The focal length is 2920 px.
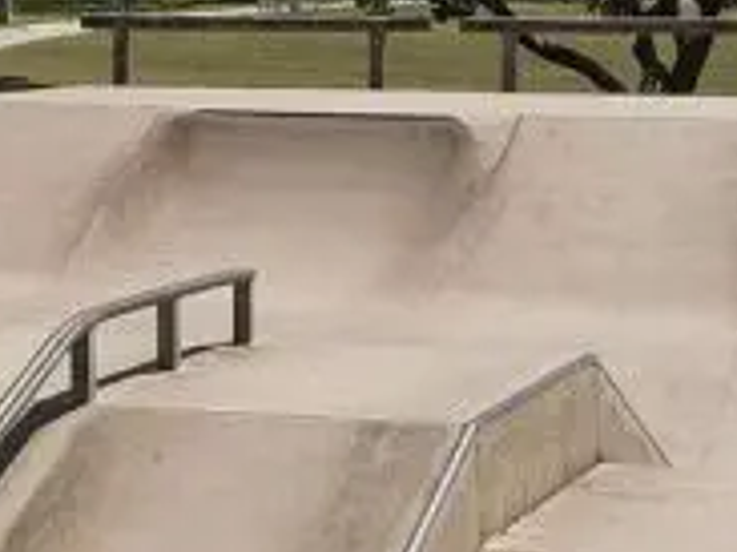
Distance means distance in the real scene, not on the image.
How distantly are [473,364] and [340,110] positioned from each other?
7.41m

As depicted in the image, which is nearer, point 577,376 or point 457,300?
point 577,376

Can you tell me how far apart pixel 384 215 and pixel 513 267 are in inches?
51.7

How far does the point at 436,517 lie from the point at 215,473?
2.90 feet

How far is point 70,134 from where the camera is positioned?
17.7 metres

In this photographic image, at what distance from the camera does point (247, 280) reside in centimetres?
1148

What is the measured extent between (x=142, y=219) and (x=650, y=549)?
7896mm

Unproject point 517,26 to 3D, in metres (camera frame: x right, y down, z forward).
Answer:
(1.12, -1.90, 22.40)

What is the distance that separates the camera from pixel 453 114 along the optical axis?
17.5 metres

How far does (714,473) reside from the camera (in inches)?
439

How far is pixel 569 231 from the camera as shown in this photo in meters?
15.9

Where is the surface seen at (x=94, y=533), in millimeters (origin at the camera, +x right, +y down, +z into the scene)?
(-831, 782, 8818)

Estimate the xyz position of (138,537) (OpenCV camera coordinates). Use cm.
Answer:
(-69, 79, 878)

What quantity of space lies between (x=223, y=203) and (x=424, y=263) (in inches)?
65.1

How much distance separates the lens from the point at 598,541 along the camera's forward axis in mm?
9264

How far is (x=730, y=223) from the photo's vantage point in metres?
15.8

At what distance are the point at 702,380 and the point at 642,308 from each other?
66.1 inches

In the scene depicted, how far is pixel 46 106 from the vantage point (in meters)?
18.2

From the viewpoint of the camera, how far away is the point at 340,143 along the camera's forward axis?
17.4 meters
